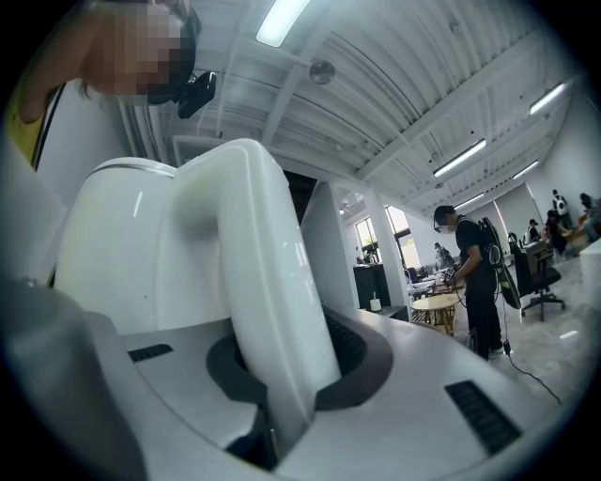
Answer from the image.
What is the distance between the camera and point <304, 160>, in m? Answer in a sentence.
The camera is separated from point <304, 160> by 1.821 m.

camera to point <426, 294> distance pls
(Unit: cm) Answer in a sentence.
Point <426, 294> sits 181.9 cm from the camera.

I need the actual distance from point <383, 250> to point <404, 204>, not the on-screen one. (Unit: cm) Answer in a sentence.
The distance separating point <383, 250> and point <404, 204> is roughly 204.5 cm.

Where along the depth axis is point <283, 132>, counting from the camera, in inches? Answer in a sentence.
Relative to the camera, point <283, 132> sits at a depth of 63.4 in.

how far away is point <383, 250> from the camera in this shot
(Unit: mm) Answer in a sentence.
Point <383, 250> is at a depth of 2216 mm.

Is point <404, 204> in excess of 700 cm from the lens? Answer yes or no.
No.

